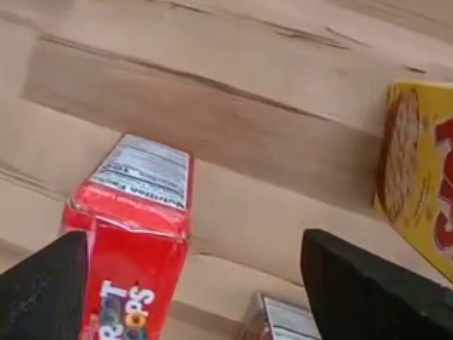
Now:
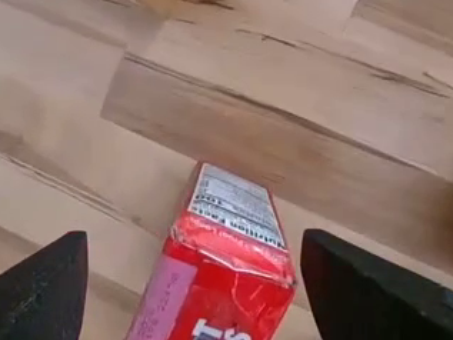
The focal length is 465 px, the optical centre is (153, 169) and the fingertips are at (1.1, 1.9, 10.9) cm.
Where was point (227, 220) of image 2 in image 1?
[128, 186]
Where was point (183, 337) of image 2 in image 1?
[92, 300]
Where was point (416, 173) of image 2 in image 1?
[329, 125]
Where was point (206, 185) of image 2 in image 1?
[118, 154]
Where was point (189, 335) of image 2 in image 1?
[97, 296]
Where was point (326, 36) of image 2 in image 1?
out of view
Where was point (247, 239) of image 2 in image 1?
[146, 201]
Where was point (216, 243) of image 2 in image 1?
[113, 208]
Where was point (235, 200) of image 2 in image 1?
[144, 167]
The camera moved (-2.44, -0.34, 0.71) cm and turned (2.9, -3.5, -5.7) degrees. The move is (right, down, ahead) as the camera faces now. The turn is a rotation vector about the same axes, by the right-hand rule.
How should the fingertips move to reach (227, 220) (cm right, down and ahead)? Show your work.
Match in image 1: (128, 186)
Lens distortion: small
Corrected for the turn = (128, 186) rotated by (-2.9, 3.5, 5.7) degrees = (154, 208)
Disparity in x = 154 - 227 = -73 px
Pixels from centre = 154 - 153 = 1 px
Depth = (focal length * move right - pixels from centre * move ahead) / disparity = (465 * (-2.44) - 1 * 0.71) / (-73) = (-1134.6 - 0.71) / (-73) = -1135.31 / (-73) = 15.6 cm
Right of the camera = (x - centre x) * depth / focal length = (227 - 153) * 15.6 / 465 = 2.5 cm
Down from the camera = (y - centre y) * depth / focal length = (220 - 169) * 15.6 / 465 = 1.7 cm
Offset = (right, down, depth) - fingertips = (2.5, 1.7, 15.6) - (1.1, 1.9, 10.9) = (1.4, -0.2, 4.7) cm
Between the fingers? no
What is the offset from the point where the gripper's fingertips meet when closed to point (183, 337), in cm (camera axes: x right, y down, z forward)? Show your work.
Match in image 1: (92, 300)
Lens distortion: small
Corrected for the turn = (92, 300) rotated by (-2.9, 3.5, 5.7) degrees = (106, 319)
Disparity in x = 106 - 183 = -77 px
Pixels from centre = 106 - 153 = -47 px
Depth = (focal length * move right - pixels from centre * move ahead) / disparity = (465 * (-2.44) - (-47) * 0.71) / (-77) = (-1134.6 - (-33.37)) / (-77) = -1101.23 / (-77) = 14.3 cm
Right of the camera = (x - centre x) * depth / focal length = (183 - 153) * 14.3 / 465 = 0.9 cm
Down from the camera = (y - centre y) * depth / focal length = (337 - 169) * 14.3 / 465 = 5.2 cm
Offset = (right, down, depth) - fingertips = (0.9, 5.2, 14.3) - (1.1, 1.9, 10.9) = (-0.2, 3.3, 3.4) cm
Between the fingers? no
